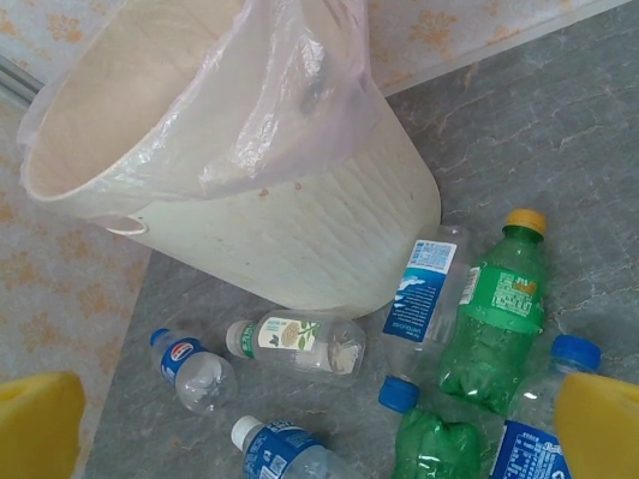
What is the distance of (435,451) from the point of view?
0.332 m

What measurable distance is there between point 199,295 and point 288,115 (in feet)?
1.465

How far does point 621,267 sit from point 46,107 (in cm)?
49.3

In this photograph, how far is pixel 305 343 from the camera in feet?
1.403

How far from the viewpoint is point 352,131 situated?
0.283m

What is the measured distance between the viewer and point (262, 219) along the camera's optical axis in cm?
32.3

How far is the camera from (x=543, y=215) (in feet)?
1.367

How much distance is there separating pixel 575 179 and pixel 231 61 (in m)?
0.326

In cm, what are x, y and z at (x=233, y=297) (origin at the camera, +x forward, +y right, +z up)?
(61.3, -11.1, -7.4)

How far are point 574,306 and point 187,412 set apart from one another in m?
0.437

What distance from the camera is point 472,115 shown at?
0.515m

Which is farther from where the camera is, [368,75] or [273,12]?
[368,75]

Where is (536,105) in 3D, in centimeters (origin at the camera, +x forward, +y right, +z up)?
(47.3, 22.2, 13.8)

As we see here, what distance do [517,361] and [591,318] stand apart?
0.074 meters

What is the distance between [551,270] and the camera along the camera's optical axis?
0.393 m

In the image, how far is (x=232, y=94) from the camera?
251 millimetres

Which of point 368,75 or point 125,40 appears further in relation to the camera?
point 125,40

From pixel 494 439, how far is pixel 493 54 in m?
0.423

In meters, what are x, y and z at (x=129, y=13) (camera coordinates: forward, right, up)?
(0.431, -0.180, 0.213)

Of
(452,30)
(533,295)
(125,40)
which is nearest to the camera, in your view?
(533,295)

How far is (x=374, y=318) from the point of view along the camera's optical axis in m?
0.473

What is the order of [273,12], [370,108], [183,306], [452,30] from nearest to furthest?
[273,12]
[370,108]
[452,30]
[183,306]

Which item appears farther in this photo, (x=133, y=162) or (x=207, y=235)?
(x=207, y=235)
